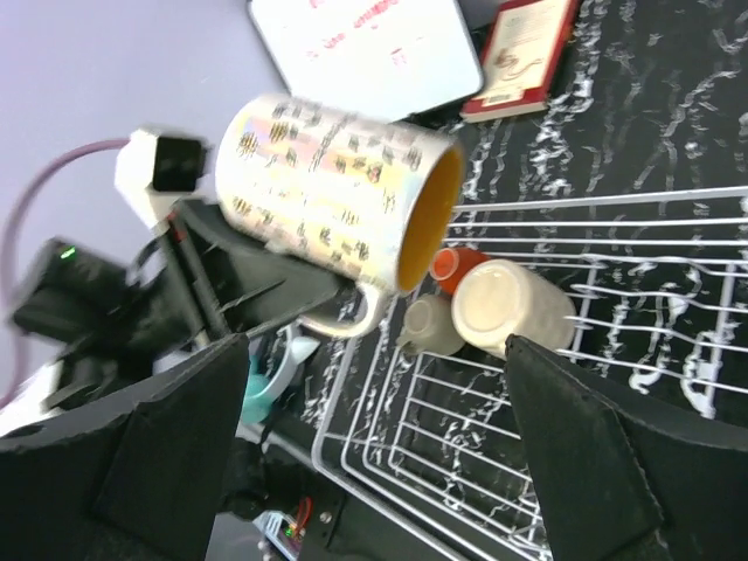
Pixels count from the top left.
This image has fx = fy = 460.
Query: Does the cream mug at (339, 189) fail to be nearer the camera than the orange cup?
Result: no
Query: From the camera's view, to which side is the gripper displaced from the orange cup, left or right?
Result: left
